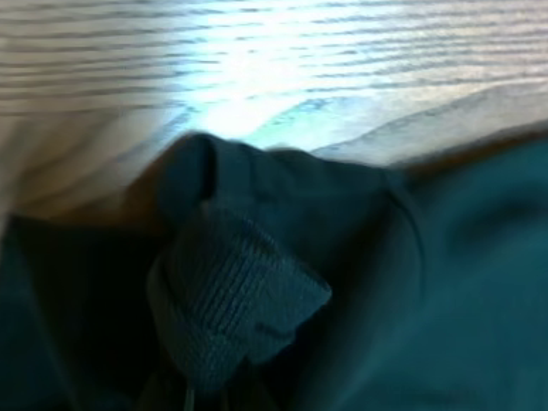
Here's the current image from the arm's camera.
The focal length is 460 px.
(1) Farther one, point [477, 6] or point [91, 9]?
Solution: Point [477, 6].
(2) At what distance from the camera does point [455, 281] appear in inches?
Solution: 8.4 in.
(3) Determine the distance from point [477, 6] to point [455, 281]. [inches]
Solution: 4.5 in.
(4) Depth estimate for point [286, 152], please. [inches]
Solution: 7.5 in.
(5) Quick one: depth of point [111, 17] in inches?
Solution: 6.4 in.
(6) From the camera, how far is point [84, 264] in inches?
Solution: 6.9 in.
